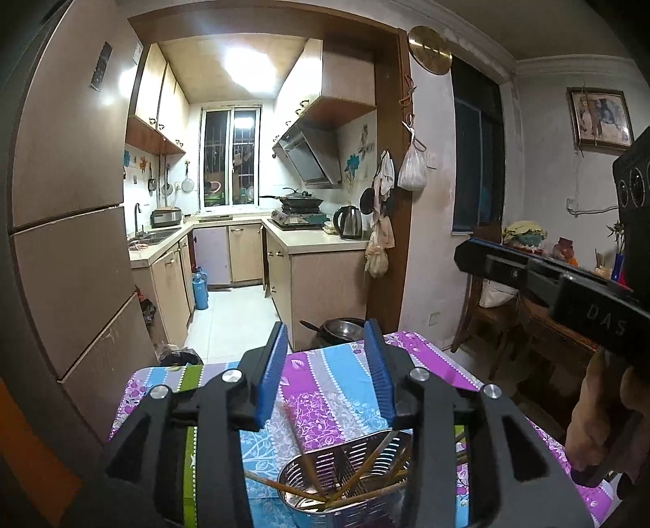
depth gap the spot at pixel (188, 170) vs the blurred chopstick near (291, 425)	2.2 m
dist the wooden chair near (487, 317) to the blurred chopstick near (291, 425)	1.5 m
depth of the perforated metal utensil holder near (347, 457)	0.2 m
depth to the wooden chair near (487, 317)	1.4 m
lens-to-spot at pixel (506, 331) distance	1.2 m
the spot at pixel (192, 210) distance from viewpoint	2.7 m
